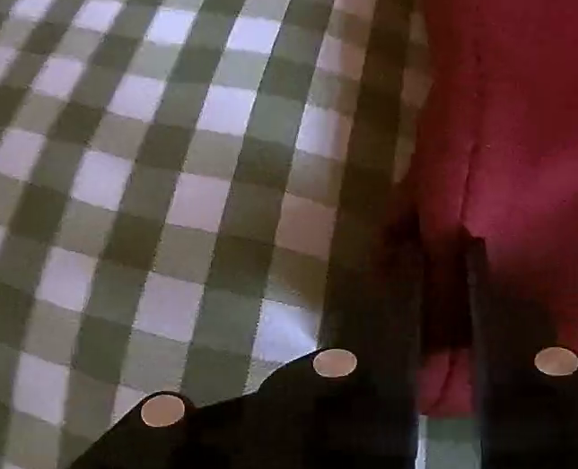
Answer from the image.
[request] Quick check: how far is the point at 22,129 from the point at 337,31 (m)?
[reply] 0.109 meters.
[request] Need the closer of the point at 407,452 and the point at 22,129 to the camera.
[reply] The point at 407,452.
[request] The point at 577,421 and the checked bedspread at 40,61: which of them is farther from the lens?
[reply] The checked bedspread at 40,61.
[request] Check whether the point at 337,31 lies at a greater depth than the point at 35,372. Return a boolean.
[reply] True
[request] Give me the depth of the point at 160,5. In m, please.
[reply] 0.177 meters.
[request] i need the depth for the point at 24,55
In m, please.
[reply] 0.168 meters.
